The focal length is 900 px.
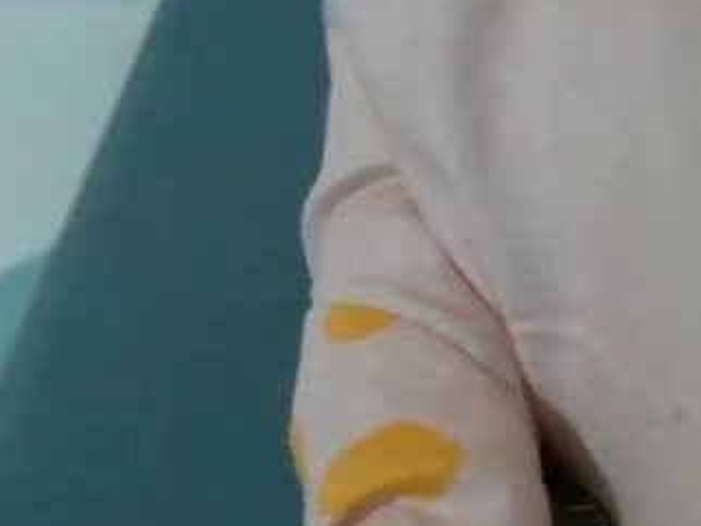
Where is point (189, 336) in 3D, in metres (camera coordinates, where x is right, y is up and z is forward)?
(-0.084, -0.039, 0.481)

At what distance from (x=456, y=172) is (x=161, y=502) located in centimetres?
34.0

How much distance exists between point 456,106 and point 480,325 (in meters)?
0.024

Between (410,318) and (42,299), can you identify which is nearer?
(410,318)

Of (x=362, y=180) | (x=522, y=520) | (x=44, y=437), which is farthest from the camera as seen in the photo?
(x=44, y=437)

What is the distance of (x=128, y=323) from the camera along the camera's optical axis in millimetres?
491

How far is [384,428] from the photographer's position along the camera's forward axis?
3.14 inches

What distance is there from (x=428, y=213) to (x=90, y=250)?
0.468 meters

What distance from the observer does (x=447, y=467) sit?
74mm

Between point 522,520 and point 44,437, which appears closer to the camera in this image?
point 522,520

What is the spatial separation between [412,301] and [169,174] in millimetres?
521

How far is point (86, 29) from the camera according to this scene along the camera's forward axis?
2.949ft

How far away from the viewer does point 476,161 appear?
9.5 centimetres

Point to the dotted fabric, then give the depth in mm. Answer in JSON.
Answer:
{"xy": [395, 478], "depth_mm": 74}

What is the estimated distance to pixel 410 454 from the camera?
7.6cm

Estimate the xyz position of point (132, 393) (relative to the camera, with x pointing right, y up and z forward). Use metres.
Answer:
(-0.107, -0.065, 0.451)

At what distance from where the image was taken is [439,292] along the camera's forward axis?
9.3 centimetres

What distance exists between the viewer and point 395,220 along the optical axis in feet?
0.336
